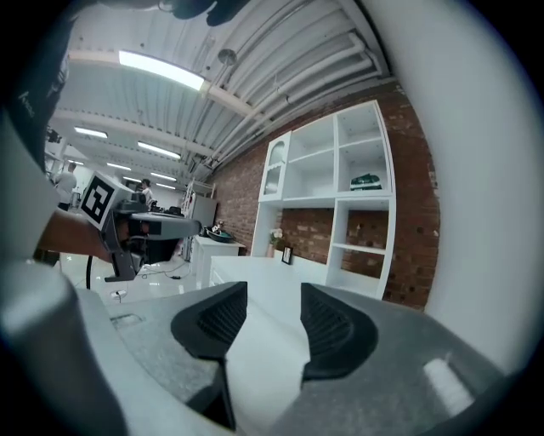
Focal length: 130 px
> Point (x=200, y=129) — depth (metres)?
2.42
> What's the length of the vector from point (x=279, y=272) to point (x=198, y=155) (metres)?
4.37
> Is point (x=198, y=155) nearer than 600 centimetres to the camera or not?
yep
